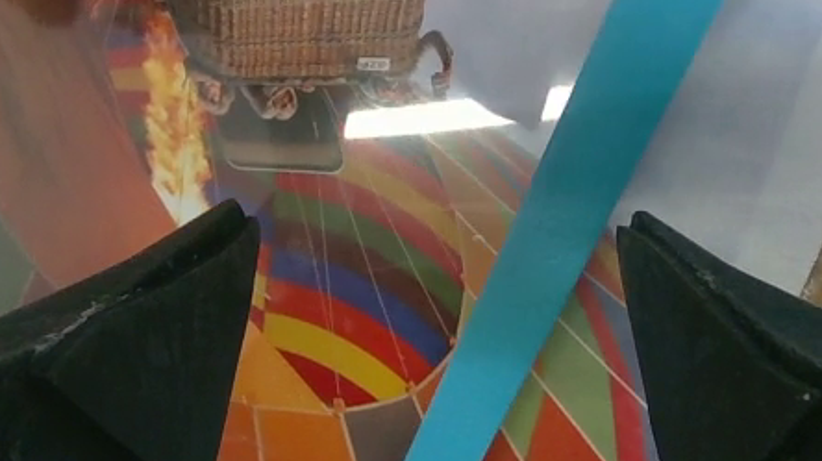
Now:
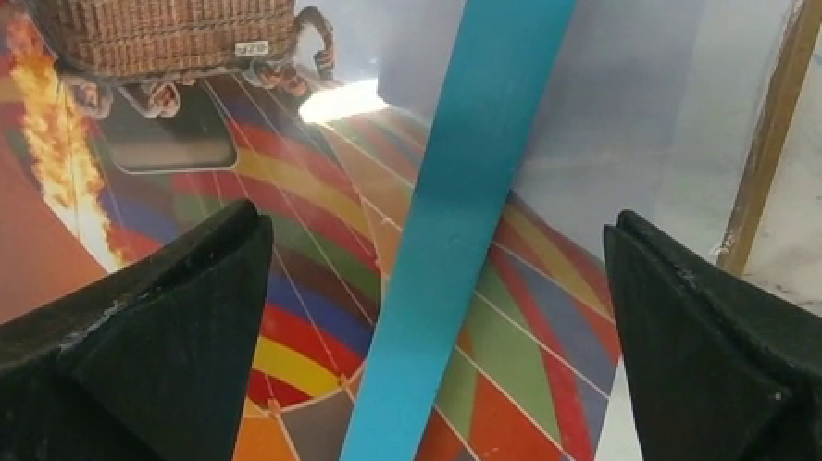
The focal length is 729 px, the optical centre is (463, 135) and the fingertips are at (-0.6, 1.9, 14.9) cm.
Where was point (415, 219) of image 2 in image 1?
[513, 242]
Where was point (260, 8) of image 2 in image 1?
[387, 28]
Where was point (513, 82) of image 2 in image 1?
[626, 122]
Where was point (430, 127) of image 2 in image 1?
[542, 153]
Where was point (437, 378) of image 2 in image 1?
[510, 397]
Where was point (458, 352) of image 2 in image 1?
[531, 374]
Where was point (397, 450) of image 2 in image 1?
out of view
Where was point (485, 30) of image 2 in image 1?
[607, 69]
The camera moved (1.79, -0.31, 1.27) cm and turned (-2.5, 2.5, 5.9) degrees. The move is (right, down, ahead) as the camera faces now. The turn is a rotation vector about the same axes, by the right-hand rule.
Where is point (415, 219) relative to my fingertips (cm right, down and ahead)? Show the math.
Match in image 1: (513, 242)
Lens distortion: small
Corrected for the turn = (513, 242) rotated by (2.5, -2.5, -5.9) degrees = (490, 206)
Parallax in x = 490 - 415 = 75 px
Pixels from centre = 490 - 463 = 27 px
Depth = (focal length × move right - pixels from centre × move ahead) / parallax = (729 × 1.79 - 27 × 1.27) / 75 = (1304.91 - 34.29) / 75 = 1270.62 / 75 = 16.9 cm
Right of the camera = (x - centre x) × depth / focal length = (415 - 463) × 16.9 / 729 = -1.1 cm
Down from the camera = (y - centre y) × depth / focal length = (219 - 135) × 16.9 / 729 = 1.9 cm
From the fingertips = (right, down, depth) - fingertips = (-1.1, 1.9, 16.9) - (-0.6, 1.9, 14.9) = (-0.5, 0.0, 2.0) cm
Between the fingers? maybe
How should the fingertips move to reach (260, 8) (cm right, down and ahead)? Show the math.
Match in image 1: (387, 28)
Lens distortion: small
Corrected for the turn = (387, 28) rotated by (2.5, -2.5, -5.9) degrees = (342, 5)
Parallax in x = 342 - 260 = 82 px
Pixels from centre = 342 - 463 = -121 px
Depth = (focal length × move right - pixels from centre × move ahead) / parallax = (729 × 1.79 - (-121) × 1.27) / 82 = (1304.91 - (-153.67)) / 82 = 1458.58 / 82 = 17.8 cm
Right of the camera = (x - centre x) × depth / focal length = (260 - 463) × 17.8 / 729 = -5.0 cm
Down from the camera = (y - centre y) × depth / focal length = (8 - 135) × 17.8 / 729 = -3.1 cm
From the fingertips = (right, down, depth) - fingertips = (-5.0, -3.1, 17.8) - (-0.6, 1.9, 14.9) = (-4.4, -5.0, 2.9) cm
Between the fingers? no
